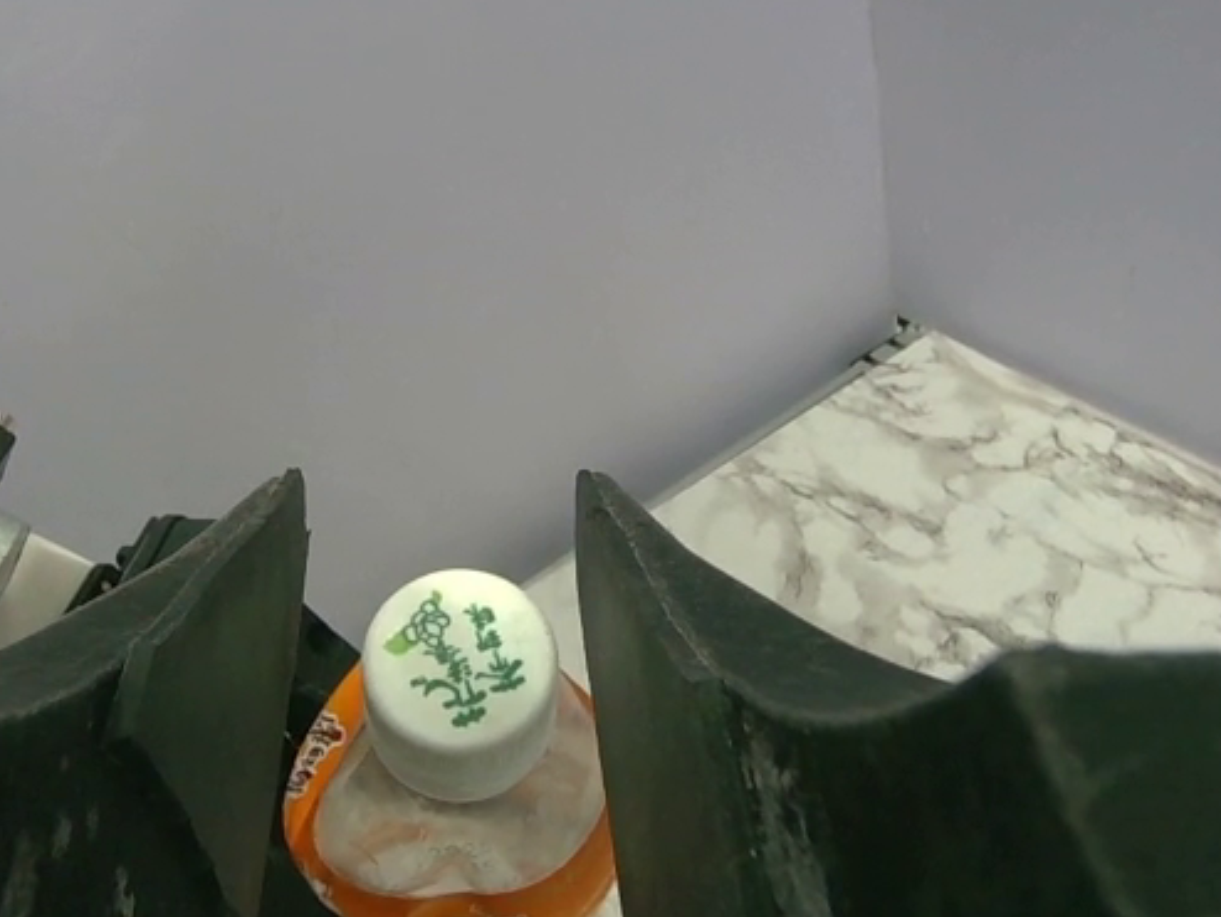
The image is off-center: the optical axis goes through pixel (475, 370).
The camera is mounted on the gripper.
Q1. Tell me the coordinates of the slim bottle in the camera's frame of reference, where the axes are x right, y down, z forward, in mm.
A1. [-4, 76, 160]

